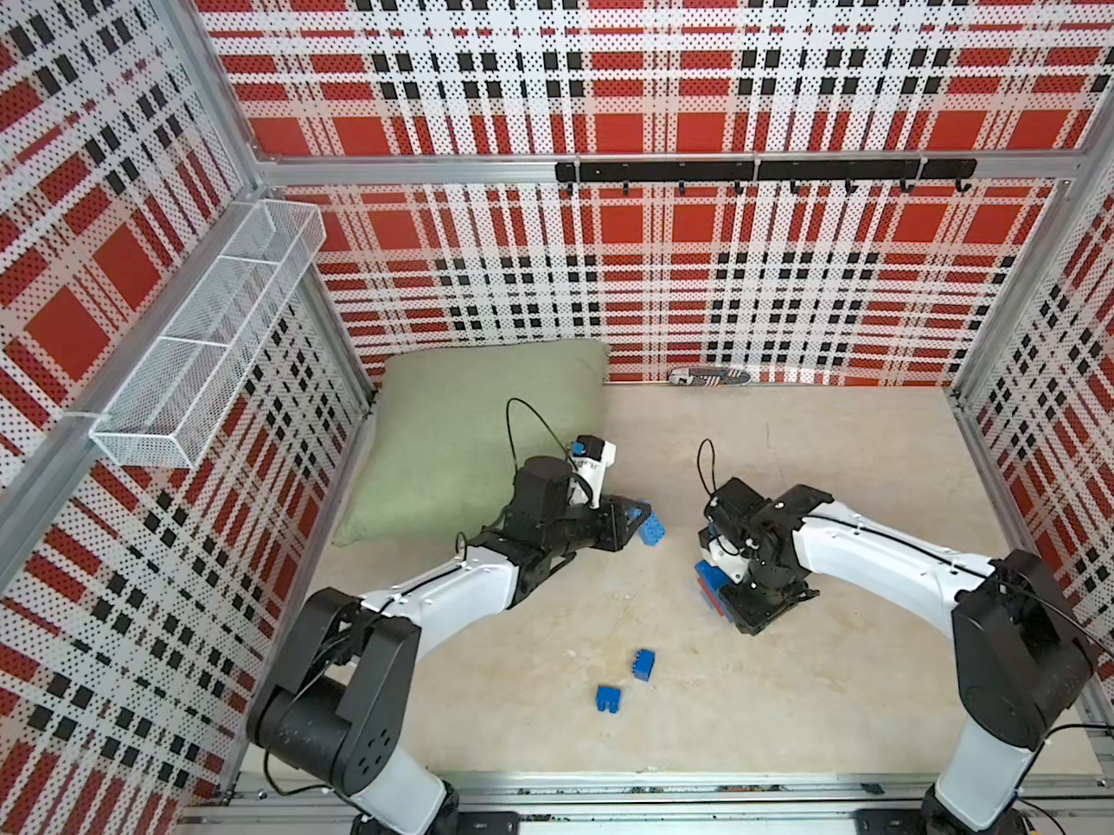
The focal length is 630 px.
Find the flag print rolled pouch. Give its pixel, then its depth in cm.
(685, 374), 123.4 cm
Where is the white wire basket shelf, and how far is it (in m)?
(170, 400), 0.706 m
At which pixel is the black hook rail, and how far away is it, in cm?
(568, 171), 89.7 cm
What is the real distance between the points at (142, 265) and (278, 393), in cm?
29.1
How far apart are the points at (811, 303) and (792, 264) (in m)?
0.098
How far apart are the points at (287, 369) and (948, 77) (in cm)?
106.7
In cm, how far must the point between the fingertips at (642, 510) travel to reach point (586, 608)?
18.3
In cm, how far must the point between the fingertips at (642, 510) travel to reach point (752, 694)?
29.4
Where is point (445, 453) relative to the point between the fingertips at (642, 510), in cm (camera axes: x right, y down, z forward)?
-30.2, -8.0, 8.4
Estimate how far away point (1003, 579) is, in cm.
51.0
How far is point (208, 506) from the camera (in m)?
0.834
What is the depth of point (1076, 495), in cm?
96.8
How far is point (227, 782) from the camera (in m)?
0.843
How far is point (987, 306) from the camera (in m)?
1.134
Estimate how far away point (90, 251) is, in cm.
65.9
